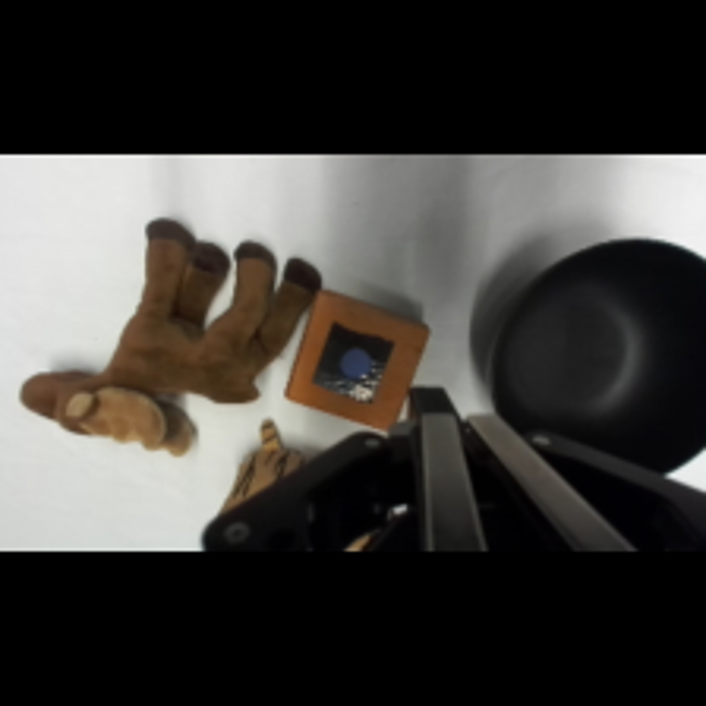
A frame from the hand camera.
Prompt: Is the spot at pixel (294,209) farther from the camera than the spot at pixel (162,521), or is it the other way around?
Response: That's the spot at pixel (162,521).

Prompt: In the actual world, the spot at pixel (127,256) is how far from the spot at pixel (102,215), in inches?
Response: Close to 1.4 in.

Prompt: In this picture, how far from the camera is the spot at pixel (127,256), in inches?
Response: About 12.5 in from the camera.

